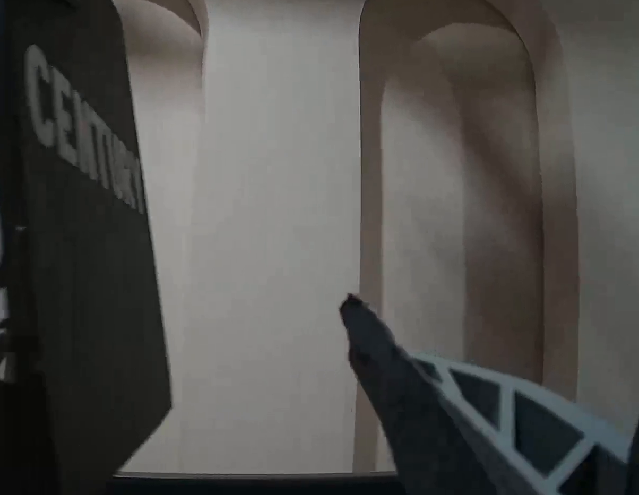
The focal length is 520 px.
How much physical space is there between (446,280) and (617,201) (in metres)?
0.668

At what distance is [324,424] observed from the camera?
1599mm

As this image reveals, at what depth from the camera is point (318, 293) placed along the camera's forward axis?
1.610 metres

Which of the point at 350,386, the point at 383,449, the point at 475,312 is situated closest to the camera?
the point at 350,386

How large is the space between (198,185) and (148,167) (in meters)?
0.262

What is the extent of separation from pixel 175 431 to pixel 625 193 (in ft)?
5.782

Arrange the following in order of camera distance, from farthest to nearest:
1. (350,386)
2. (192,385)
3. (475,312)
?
(475,312) > (350,386) > (192,385)

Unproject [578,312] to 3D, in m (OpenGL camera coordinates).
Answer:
(0.872, -0.221, -1.878)

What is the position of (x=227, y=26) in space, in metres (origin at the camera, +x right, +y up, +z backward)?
(-0.265, 0.697, -1.565)

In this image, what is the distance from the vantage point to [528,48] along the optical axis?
2091 millimetres

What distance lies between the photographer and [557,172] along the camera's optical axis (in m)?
1.983

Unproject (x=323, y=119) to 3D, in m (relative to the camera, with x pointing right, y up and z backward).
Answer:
(0.026, 0.395, -1.642)

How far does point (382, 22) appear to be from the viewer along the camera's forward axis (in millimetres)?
1938

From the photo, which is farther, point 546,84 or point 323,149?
point 546,84

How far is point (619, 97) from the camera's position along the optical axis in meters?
1.985

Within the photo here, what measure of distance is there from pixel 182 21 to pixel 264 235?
2.747 ft

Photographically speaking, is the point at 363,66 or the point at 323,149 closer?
the point at 323,149

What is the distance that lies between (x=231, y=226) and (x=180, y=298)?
330 mm

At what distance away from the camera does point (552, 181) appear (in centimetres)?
201.0

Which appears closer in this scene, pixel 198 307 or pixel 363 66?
pixel 198 307

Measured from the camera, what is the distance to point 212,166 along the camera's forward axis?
1.532 m

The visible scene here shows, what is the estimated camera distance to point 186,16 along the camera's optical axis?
1.720 metres

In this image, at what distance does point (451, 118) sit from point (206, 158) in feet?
3.173
